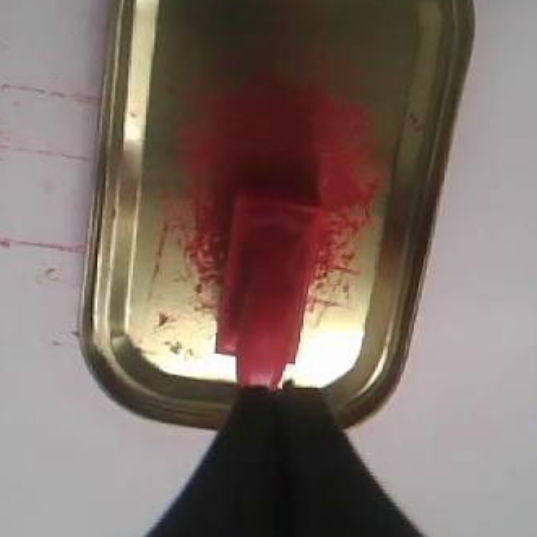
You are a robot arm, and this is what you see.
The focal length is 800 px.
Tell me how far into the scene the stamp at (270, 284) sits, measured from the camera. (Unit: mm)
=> 192 mm
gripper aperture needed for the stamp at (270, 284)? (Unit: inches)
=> 0.8 in
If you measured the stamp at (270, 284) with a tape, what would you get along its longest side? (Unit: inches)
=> 1.8 in
